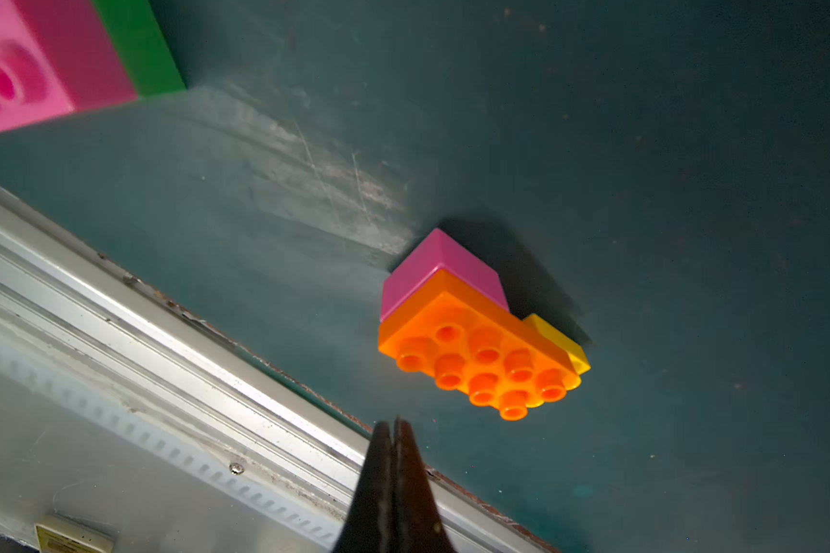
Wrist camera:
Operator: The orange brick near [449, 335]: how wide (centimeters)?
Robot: 2.9 centimeters or so.
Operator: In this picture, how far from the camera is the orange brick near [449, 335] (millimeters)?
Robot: The depth is 100 millimeters.
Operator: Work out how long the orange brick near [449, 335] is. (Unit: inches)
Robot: Roughly 2.4 inches.
